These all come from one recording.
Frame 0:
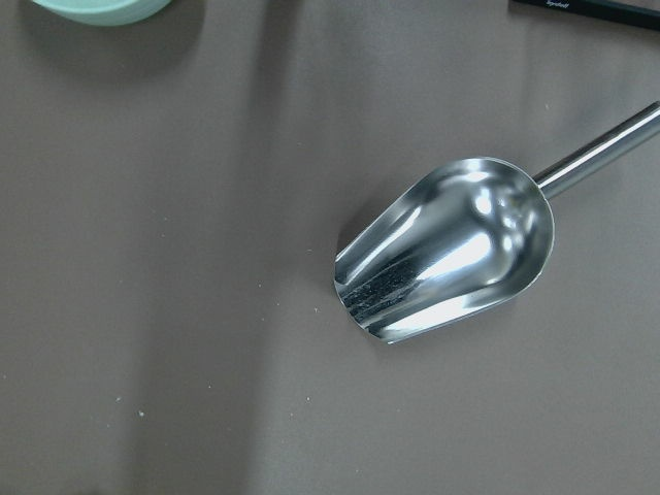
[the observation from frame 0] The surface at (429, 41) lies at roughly 35 cm from the camera.
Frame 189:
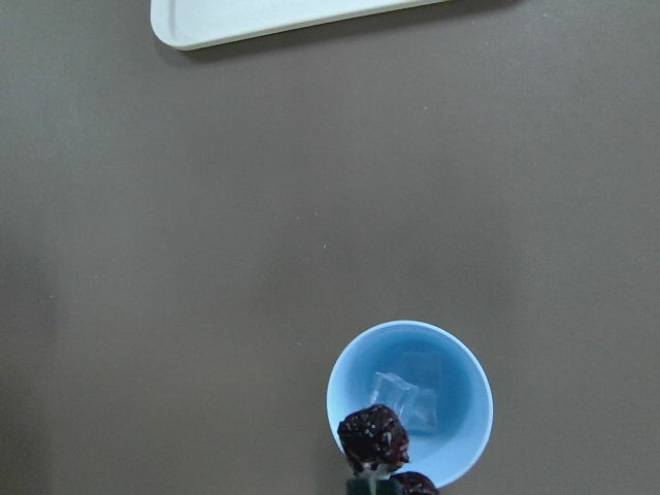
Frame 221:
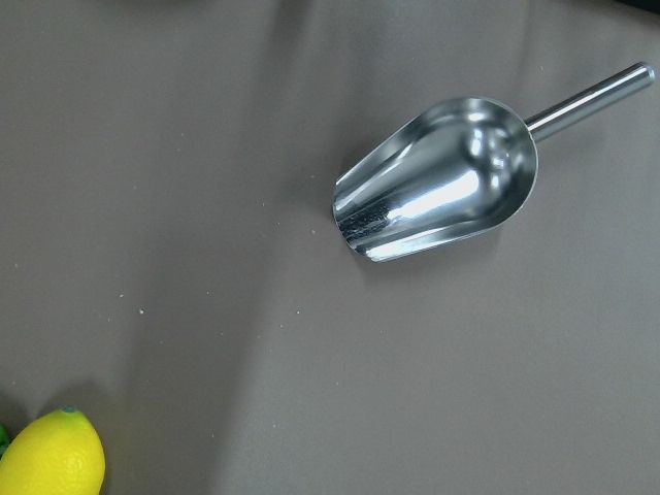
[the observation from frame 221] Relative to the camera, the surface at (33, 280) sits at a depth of 36 cm.
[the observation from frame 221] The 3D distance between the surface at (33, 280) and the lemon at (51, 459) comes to 13 cm.
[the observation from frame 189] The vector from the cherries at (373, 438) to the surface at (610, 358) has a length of 20 cm.
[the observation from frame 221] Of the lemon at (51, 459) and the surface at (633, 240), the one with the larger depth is the surface at (633, 240).
